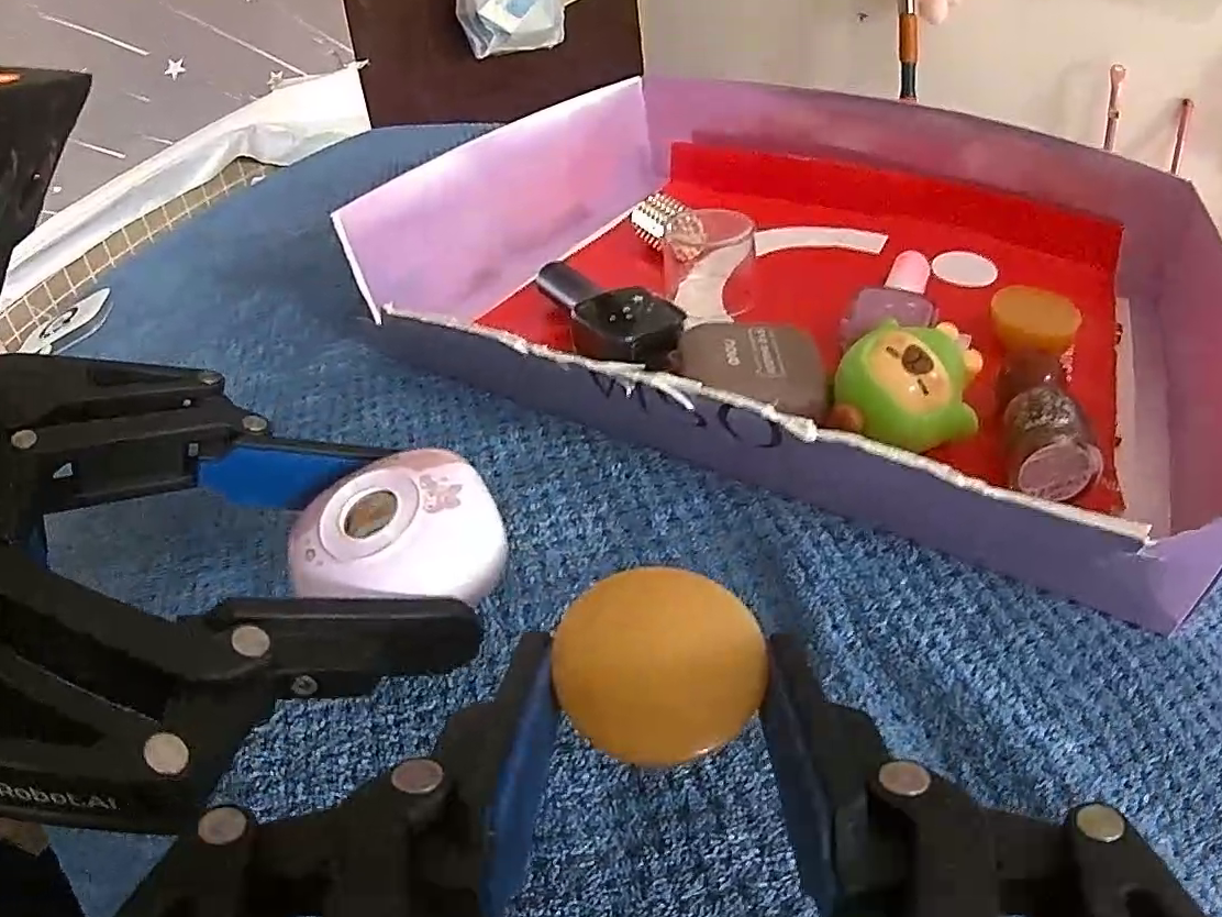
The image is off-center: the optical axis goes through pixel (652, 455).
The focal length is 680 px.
What are the coordinates, in millimetres, of the orange disc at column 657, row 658 in a camera-centered frame with axes x right, y down, z forward? (0, 30, 112)
